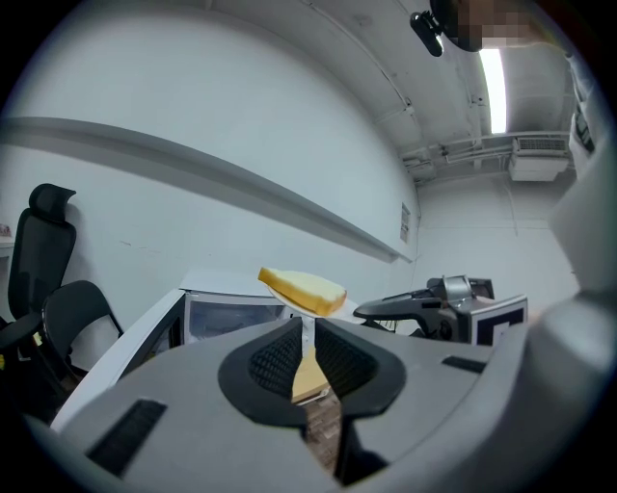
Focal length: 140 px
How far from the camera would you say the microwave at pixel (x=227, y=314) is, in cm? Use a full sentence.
The depth of the microwave at pixel (x=227, y=314) is 57.7 cm.
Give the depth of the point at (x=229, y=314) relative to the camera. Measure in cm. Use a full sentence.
The point at (x=229, y=314) sits 58.6 cm from the camera.
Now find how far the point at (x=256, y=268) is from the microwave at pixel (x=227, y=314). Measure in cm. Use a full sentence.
The estimated distance from the point at (x=256, y=268) to the microwave at pixel (x=227, y=314) is 33.4 cm.
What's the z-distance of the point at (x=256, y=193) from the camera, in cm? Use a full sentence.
Looking through the camera, the point at (x=256, y=193) is about 85.3 cm away.
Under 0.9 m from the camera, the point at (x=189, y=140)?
Yes.
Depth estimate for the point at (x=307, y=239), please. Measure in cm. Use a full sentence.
From the viewpoint of this photo, the point at (x=307, y=239) is 109.5 cm away.
